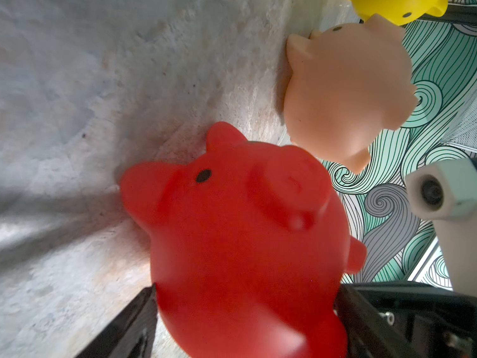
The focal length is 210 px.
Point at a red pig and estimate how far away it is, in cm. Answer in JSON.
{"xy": [255, 248], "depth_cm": 7.7}
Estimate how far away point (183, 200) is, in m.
0.09
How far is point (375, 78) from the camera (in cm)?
16.0
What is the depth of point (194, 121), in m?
0.12
